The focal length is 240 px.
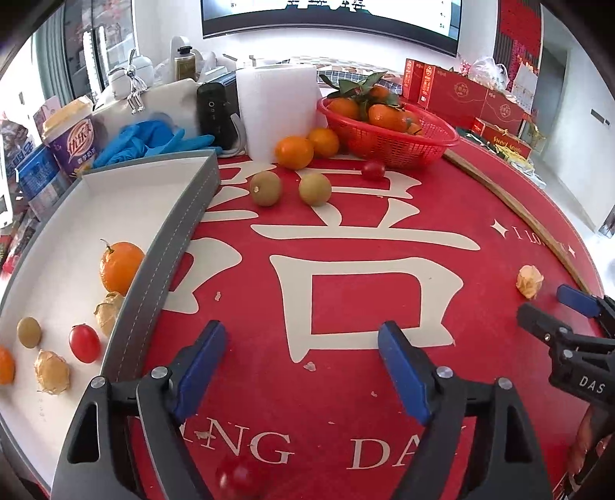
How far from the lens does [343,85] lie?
191 mm

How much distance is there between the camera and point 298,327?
4.81 inches

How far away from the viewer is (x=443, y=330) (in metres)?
0.118

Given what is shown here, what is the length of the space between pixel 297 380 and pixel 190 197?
0.444 feet

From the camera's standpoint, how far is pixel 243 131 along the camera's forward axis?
207 mm

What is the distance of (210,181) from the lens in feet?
0.581

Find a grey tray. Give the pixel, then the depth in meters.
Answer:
(175, 235), 0.136 meters

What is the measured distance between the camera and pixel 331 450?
8.3cm

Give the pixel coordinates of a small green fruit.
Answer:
(29, 332)

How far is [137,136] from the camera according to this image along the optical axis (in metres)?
0.193

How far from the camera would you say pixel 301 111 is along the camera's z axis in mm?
195

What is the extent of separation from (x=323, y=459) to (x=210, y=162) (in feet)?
0.695

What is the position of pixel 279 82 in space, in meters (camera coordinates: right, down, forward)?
(-0.019, -0.157, 0.162)

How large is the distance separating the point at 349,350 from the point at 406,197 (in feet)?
0.486

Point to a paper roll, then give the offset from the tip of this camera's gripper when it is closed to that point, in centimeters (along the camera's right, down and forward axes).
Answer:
(279, 108), offset (-2.0, -17.6, 5.2)

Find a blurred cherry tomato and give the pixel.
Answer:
[238, 477]

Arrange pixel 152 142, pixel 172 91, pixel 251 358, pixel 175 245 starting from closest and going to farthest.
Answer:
pixel 251 358 < pixel 175 245 < pixel 172 91 < pixel 152 142

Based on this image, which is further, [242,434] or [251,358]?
[251,358]

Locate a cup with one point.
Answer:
[71,140]

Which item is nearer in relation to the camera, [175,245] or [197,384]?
[197,384]

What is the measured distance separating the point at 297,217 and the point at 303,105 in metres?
0.118

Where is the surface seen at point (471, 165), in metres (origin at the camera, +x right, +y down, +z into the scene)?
(0.228, -0.131, 0.239)
